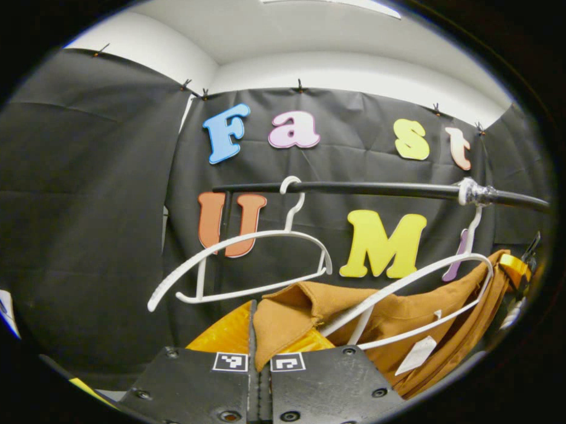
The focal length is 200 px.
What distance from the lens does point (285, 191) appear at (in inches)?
10.00

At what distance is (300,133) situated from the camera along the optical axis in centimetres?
72.7

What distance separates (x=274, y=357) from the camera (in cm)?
6.2

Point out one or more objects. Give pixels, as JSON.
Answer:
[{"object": "brown garment", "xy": [407, 311]}]

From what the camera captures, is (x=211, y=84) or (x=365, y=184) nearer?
(x=365, y=184)

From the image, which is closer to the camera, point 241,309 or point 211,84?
point 241,309

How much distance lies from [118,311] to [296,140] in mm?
1078

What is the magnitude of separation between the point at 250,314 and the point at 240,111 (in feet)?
2.96

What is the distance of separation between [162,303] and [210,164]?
76.5 cm

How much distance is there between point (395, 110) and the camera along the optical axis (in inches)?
26.33

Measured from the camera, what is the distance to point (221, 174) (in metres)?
0.77

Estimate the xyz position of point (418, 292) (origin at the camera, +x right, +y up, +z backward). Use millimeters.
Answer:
(554, -351, -571)

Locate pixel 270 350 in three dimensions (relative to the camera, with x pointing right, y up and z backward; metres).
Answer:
(-0.004, -0.072, -0.068)

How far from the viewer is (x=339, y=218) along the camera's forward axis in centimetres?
67.3

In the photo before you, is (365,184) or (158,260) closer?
(365,184)

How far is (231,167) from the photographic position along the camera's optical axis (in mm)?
762

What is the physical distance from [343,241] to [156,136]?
89.5cm

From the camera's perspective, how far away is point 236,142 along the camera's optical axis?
0.76 metres
